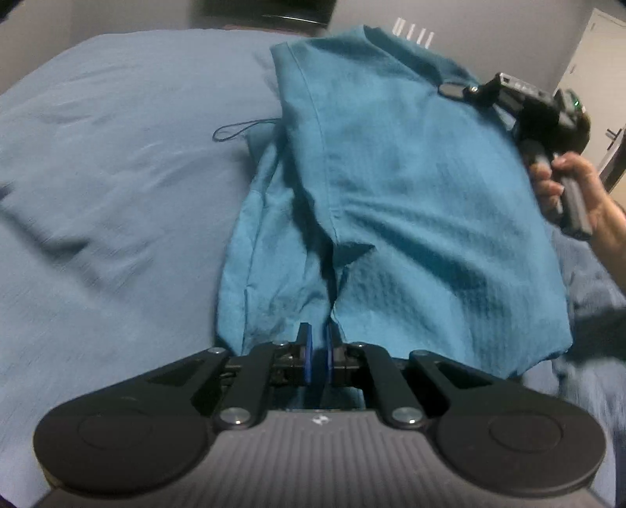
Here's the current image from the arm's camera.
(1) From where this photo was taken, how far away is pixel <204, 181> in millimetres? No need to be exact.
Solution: 282 millimetres.
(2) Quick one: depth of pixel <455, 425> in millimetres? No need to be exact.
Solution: 53 millimetres.
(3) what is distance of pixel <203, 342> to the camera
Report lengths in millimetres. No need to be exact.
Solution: 189 millimetres.
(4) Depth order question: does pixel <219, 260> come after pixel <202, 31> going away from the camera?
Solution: No.
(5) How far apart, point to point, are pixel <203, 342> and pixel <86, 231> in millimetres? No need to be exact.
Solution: 145 millimetres.
